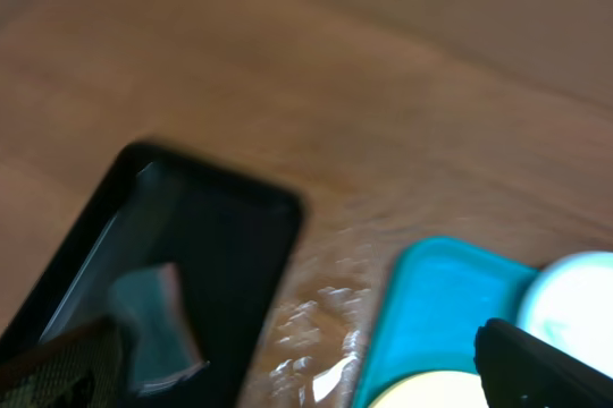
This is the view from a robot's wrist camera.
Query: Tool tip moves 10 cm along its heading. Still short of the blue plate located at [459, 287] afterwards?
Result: Yes.
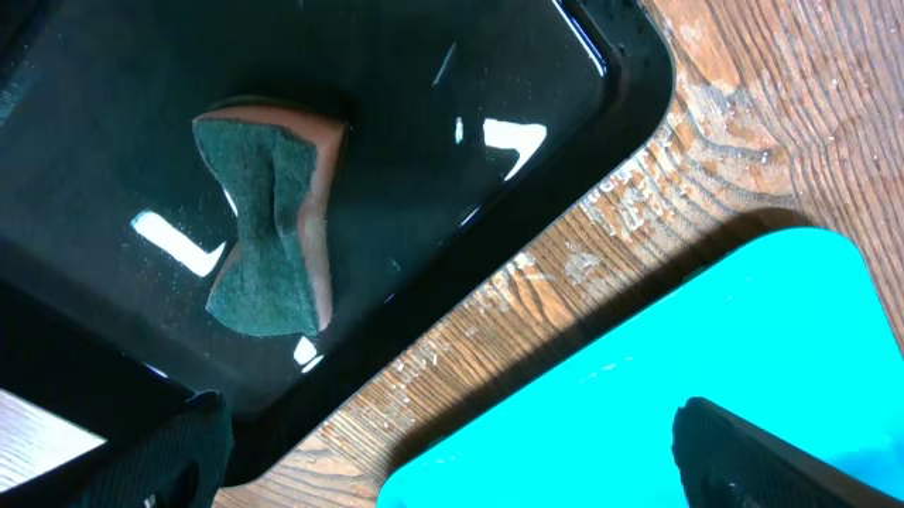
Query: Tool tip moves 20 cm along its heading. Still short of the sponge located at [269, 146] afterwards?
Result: No.
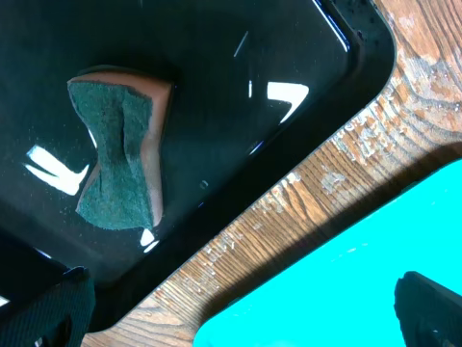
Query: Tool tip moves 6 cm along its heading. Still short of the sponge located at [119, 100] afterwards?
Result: Yes.
